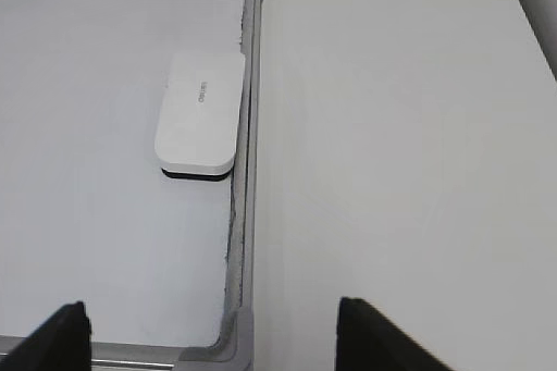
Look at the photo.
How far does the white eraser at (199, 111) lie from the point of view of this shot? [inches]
Roughly 17.0in.

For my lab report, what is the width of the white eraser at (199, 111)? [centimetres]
Around 6.6cm, I'd say.

